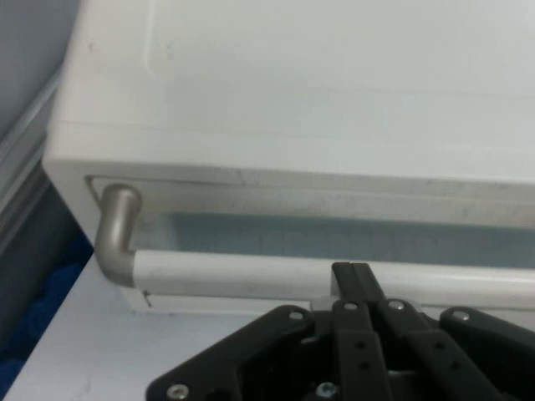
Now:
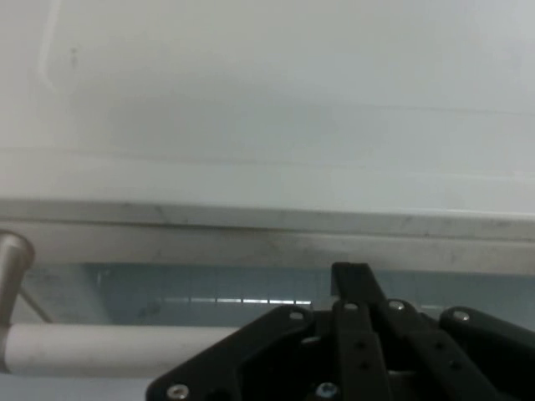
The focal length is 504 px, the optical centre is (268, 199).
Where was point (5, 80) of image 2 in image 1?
[119, 69]
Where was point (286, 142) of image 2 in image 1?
[335, 120]
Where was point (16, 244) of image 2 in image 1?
[131, 195]
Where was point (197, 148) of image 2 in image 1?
[266, 124]
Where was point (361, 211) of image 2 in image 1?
[393, 175]
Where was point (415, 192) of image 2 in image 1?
[435, 160]
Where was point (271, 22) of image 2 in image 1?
[323, 19]
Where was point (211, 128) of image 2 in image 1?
[277, 108]
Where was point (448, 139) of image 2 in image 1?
[465, 118]
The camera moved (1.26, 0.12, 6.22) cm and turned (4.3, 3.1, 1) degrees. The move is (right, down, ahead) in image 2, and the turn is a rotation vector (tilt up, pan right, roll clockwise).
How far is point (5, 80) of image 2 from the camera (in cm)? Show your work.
Same point in image 1: (119, 69)
Lens distortion: small
With the camera's turn undone = (119, 69) rotated by (-4.3, -3.1, -1) degrees = (90, 110)
Disparity in x = 90 - 5 = 85 px
Pixels from centre = 90 - 268 = -178 px
Depth = (focal length * move right - pixels from centre * move ahead) / disparity = (504 * 1.26 - (-178) * 6.22) / 85 = (635.04 - (-1107.16)) / 85 = 1742.2 / 85 = 20.5 cm
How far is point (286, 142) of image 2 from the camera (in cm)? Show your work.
Same point in image 1: (335, 120)
Lens distortion: small
With the camera's turn undone = (335, 120) rotated by (-4.3, -3.1, -1) degrees = (306, 158)
Disparity in x = 306 - 286 = 20 px
Pixels from centre = 306 - 268 = 38 px
Depth = (focal length * move right - pixels from centre * move ahead) / disparity = (504 * 1.26 - 38 * 6.22) / 20 = (635.04 - 236.36) / 20 = 398.68 / 20 = 19.9 cm
